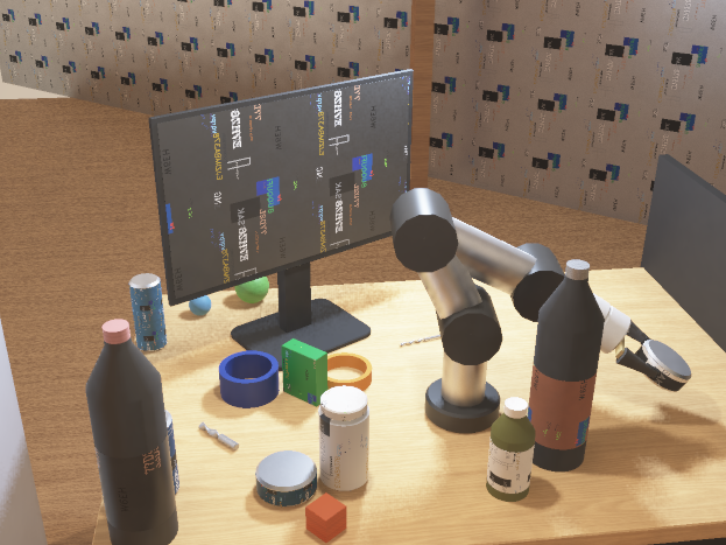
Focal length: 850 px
> In terms of depth, which comes first from the camera: pixel 112,468 or the can at 148,312?
pixel 112,468
> Now find how far the can at 148,312 is from the monitor at 281,197. I need it in cm. Say it as you would aloud.
thirty-one centimetres
> When you look at this photo, can you tell me which of the two, the monitor at 281,197 or the bottle at 510,453, is positioned farther away from the camera that took it?
the monitor
